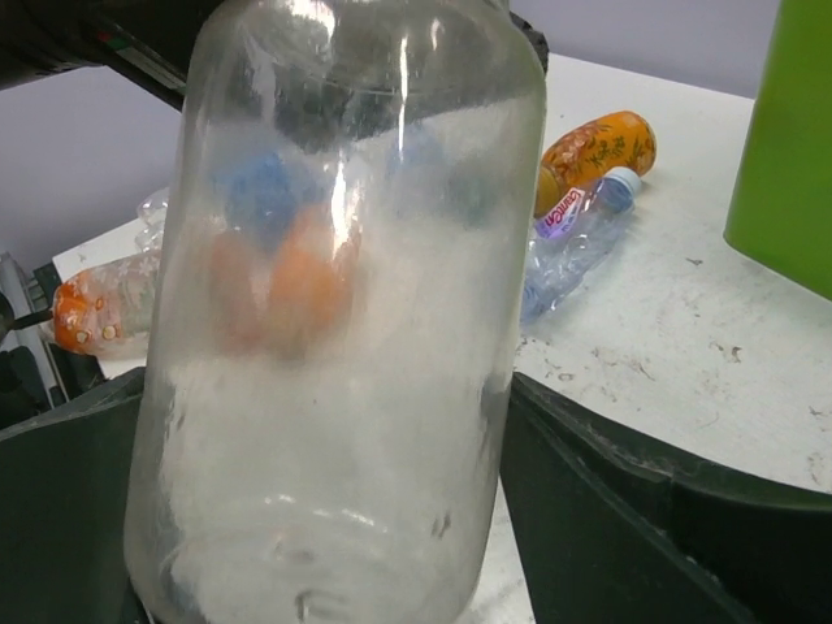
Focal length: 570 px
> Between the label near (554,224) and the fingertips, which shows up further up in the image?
The label near (554,224).
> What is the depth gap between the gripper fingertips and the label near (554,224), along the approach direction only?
About 26.4 centimetres.
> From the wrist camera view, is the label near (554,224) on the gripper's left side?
no
